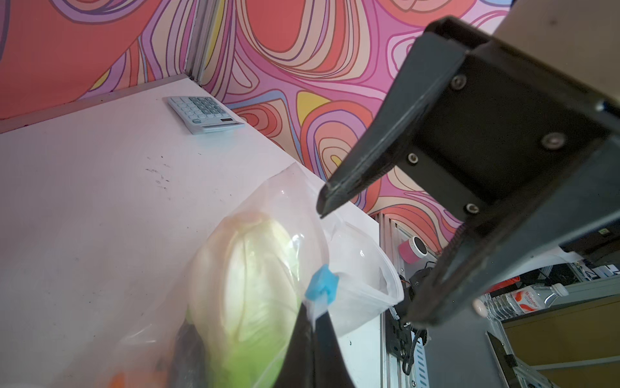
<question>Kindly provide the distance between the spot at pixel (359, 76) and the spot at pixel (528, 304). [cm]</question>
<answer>83.8 cm</answer>
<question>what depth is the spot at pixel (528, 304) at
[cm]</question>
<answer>68.1 cm</answer>
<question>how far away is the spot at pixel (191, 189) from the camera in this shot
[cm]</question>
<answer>41.4 cm</answer>
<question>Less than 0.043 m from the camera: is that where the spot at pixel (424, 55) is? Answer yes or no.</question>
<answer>No</answer>
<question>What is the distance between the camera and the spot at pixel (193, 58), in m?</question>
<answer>0.621 m</answer>
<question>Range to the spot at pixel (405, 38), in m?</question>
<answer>0.490 m</answer>
